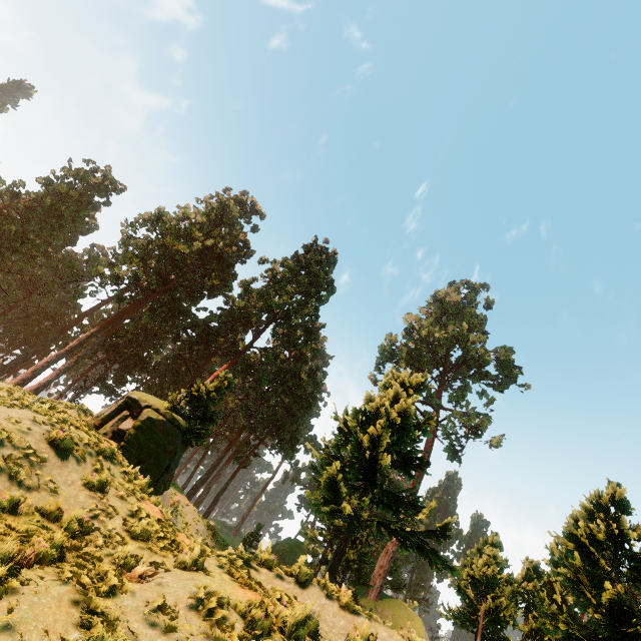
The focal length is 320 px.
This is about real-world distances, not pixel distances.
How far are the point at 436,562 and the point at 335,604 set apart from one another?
4.34 metres

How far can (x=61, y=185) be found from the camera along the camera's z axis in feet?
144

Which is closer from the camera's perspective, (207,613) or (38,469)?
(207,613)

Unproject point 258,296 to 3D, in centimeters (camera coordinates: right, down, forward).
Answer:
(-637, -243, 3316)

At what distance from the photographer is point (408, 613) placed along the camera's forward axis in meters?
33.8

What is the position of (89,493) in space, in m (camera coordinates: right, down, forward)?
(-5.74, 4.30, 7.97)

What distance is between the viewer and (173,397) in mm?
15367

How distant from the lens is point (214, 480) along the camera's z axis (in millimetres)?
53906

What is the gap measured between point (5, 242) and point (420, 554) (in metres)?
59.1

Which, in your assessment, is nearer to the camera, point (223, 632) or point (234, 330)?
point (223, 632)

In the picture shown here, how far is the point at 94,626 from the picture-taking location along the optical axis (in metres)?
4.07

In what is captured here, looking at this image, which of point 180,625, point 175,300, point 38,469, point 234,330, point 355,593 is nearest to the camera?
point 180,625

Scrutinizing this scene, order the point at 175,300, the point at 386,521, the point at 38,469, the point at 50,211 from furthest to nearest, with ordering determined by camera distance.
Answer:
the point at 50,211, the point at 175,300, the point at 386,521, the point at 38,469

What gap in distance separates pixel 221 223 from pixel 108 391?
94.5ft

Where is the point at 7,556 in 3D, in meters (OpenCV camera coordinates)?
(-4.35, 3.28, 4.45)

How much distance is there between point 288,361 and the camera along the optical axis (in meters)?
45.2

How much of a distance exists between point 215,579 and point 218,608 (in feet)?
4.31

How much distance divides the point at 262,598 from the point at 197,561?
207cm

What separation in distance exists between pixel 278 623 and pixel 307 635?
1.29 m

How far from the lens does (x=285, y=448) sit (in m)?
40.0

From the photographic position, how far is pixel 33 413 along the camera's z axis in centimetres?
920

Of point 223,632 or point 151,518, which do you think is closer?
point 223,632

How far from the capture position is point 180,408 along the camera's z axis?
15.5 m
